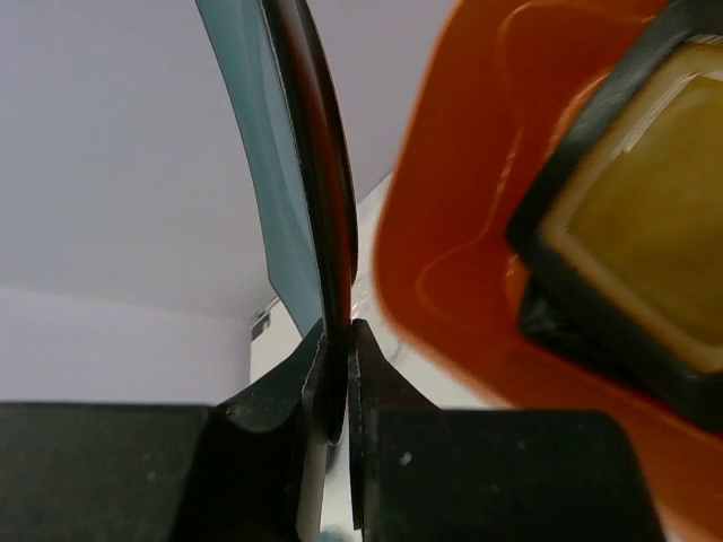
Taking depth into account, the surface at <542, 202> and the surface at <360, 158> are 36 centimeters apart.
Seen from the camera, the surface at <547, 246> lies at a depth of 34 centimeters.
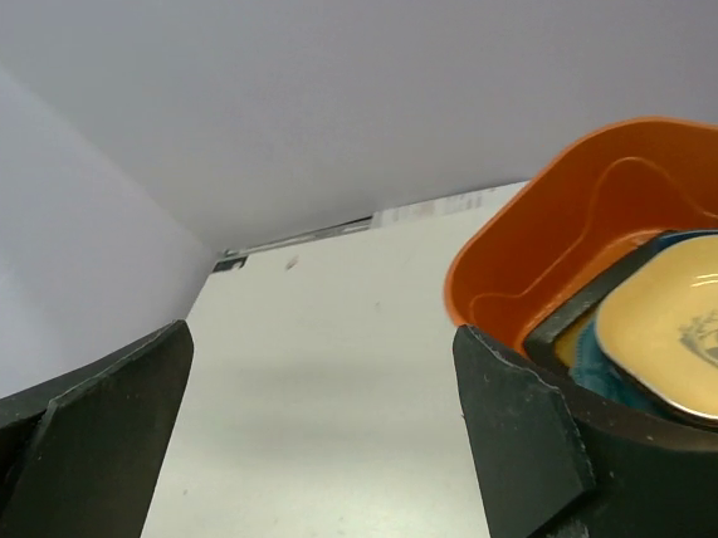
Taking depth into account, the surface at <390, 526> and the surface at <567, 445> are 52 centimeters apart.
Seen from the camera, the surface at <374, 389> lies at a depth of 66 centimeters.
